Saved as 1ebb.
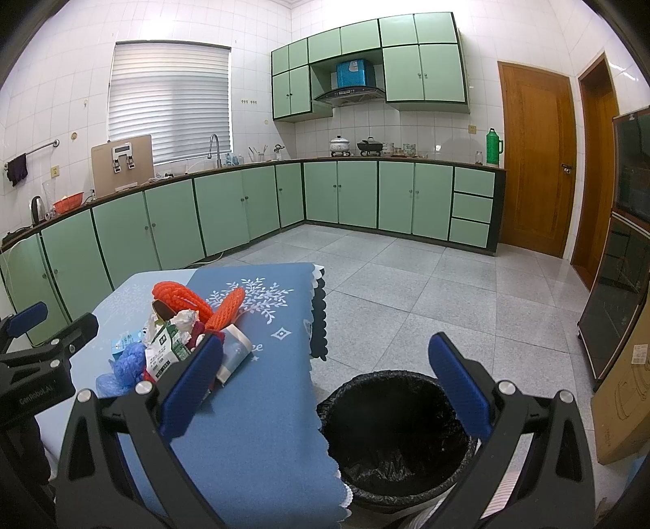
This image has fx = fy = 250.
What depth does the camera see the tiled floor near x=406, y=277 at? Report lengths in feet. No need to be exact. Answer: 5 feet
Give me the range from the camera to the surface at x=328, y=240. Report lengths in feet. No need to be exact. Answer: 8 feet
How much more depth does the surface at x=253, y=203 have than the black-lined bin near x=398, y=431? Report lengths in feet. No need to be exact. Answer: 5 feet
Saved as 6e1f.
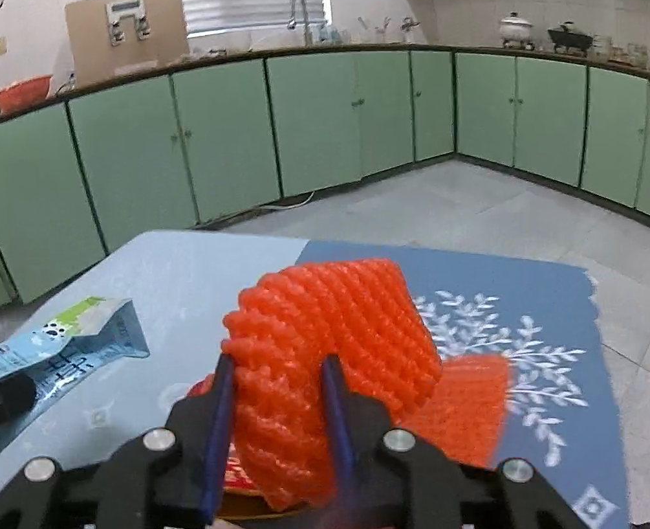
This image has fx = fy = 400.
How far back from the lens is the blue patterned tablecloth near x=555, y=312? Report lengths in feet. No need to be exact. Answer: 1 foot
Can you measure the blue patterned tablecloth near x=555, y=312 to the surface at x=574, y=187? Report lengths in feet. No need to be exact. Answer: 7 feet
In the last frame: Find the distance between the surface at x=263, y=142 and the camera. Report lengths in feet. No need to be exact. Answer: 6 feet
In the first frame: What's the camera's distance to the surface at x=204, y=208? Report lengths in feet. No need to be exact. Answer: 6 feet
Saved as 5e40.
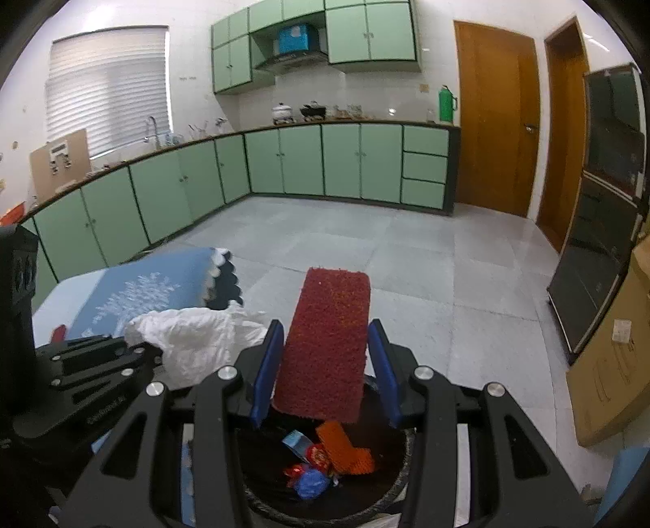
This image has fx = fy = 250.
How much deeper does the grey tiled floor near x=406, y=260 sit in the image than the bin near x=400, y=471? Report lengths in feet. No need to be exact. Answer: 4 feet
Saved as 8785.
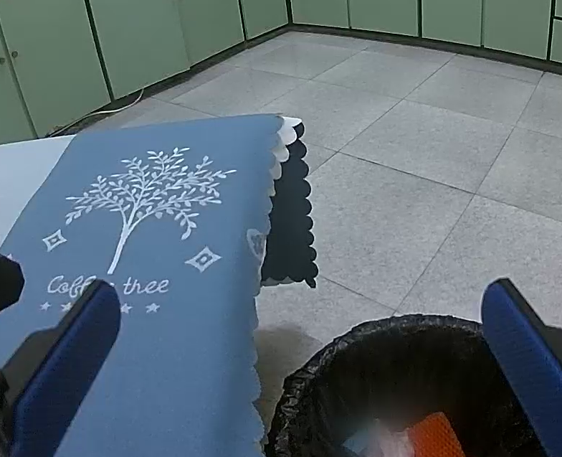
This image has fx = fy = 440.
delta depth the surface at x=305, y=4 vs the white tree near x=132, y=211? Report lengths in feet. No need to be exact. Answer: 7 feet
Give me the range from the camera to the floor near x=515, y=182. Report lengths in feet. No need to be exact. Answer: 4 feet
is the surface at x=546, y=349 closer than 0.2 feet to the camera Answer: no
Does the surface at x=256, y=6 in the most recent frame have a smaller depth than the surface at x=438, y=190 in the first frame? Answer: no
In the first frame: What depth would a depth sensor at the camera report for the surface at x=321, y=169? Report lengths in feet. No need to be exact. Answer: 8 feet
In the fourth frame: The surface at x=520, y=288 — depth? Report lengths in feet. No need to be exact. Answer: 3 feet
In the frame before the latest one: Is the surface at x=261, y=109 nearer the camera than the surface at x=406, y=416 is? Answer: no
